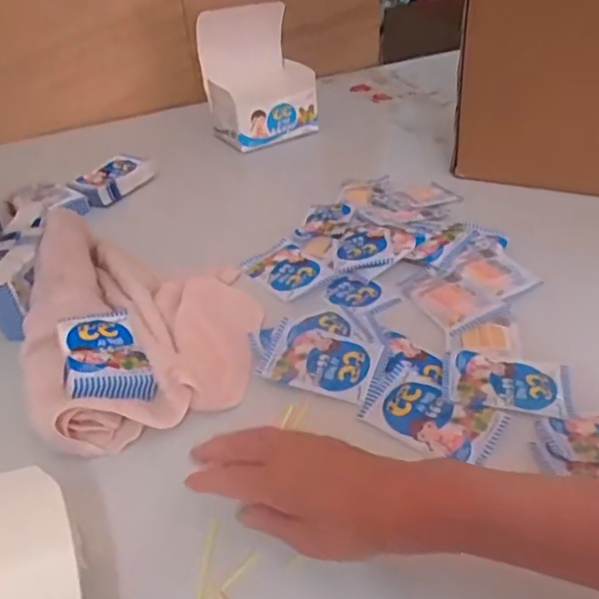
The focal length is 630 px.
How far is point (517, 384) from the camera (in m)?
0.52
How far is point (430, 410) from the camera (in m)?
0.50
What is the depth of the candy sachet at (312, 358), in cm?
55.3
